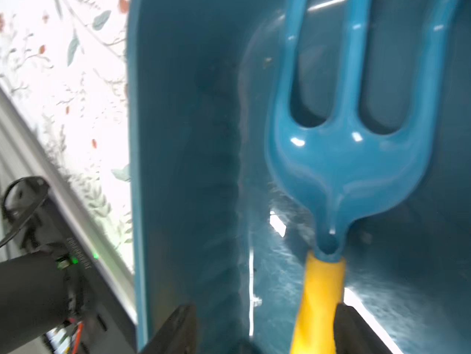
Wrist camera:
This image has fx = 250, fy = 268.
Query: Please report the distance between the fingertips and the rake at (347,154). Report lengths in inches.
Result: about 2.9 inches
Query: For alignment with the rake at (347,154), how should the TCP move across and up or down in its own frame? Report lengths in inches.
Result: right by 1.4 inches, then up by 1.9 inches
